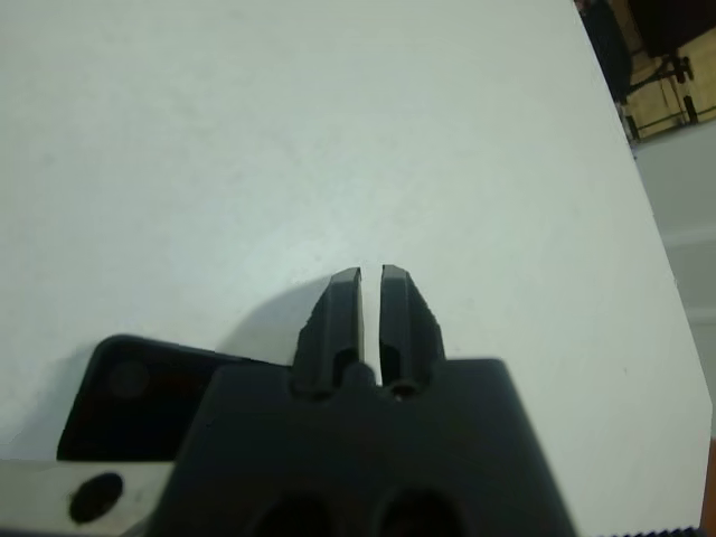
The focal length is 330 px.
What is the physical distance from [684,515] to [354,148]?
55.0cm

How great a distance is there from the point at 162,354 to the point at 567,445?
24.2 cm

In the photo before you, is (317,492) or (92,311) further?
(92,311)

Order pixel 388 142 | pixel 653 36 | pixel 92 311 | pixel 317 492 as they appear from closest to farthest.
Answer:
1. pixel 317 492
2. pixel 92 311
3. pixel 388 142
4. pixel 653 36

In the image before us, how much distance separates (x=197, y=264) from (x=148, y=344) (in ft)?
0.084

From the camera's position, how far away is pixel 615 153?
34.8 centimetres

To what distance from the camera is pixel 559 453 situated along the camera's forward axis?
0.689ft

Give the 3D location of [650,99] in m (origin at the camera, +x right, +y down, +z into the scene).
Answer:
(1.703, -1.141, 1.960)

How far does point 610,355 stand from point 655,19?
235.5cm

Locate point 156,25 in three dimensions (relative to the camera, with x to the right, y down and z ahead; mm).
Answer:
(-64, -79, 98)

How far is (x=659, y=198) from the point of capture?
2075 mm

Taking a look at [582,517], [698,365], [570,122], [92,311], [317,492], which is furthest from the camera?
[698,365]

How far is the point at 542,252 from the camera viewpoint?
0.741ft

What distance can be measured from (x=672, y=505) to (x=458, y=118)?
1.528 feet

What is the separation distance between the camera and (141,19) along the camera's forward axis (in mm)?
95

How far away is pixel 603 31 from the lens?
1583 millimetres

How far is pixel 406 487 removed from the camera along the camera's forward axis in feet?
0.145

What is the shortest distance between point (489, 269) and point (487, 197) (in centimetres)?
4.3

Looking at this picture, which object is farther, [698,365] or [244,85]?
[698,365]

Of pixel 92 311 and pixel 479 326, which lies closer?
pixel 92 311

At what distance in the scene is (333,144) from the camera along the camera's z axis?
5.21 inches

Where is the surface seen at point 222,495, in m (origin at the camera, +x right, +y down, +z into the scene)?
(-0.020, 0.028, 0.044)

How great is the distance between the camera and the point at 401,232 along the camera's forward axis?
5.86 inches
